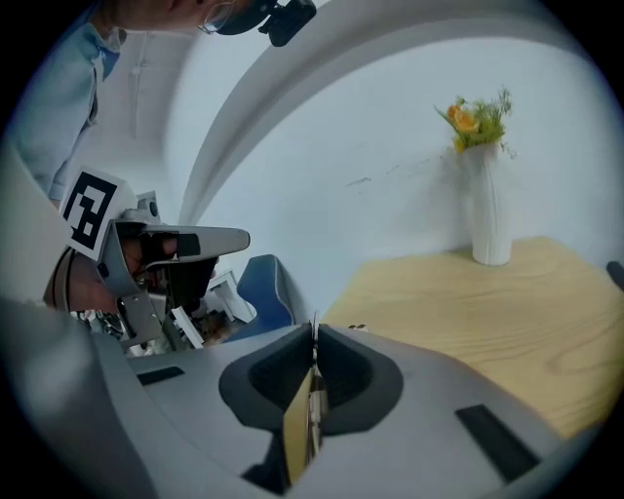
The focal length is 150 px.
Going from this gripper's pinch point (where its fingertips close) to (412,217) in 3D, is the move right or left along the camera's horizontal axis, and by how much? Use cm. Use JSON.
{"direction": "right", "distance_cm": 28.8}

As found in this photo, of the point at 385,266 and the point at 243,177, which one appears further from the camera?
the point at 243,177

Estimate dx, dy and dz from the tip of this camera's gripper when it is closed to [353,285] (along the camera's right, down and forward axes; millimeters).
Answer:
(114, 45, 282)

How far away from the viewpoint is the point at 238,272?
116.1cm

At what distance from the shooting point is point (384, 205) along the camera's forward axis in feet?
1.33

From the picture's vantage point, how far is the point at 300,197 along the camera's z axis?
0.56 meters

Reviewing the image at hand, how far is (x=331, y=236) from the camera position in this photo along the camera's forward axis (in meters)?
0.55

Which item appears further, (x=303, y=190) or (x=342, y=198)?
(x=303, y=190)

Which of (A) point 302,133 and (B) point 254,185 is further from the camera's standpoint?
(B) point 254,185

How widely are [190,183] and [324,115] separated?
1.11m

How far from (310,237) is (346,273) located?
0.21 meters

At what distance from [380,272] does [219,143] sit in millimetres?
1010

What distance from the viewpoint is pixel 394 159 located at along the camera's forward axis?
13.48 inches

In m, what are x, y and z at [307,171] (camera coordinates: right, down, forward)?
(-0.024, -0.292, 0.508)

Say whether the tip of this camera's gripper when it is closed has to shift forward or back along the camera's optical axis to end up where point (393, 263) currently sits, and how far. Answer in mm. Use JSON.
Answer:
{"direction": "forward", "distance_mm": 304}

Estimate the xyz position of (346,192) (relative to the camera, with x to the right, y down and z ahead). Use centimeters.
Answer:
(10.6, -18.7, 45.7)

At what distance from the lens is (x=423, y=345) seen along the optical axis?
0.517 ft

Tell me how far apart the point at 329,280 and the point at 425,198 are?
0.47m

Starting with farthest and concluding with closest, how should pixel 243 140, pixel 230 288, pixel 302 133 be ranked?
pixel 230 288 > pixel 243 140 > pixel 302 133

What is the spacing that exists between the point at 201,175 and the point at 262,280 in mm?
905

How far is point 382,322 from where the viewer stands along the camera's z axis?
0.767 ft

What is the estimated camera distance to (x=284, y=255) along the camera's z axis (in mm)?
741

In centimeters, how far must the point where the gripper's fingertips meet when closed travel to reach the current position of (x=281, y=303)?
63.3

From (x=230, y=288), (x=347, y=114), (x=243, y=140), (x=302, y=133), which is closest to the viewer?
(x=347, y=114)

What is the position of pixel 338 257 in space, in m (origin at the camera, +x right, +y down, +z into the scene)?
(0.095, 0.032, 0.559)

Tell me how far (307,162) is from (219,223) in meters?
0.97

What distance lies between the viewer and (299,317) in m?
0.86
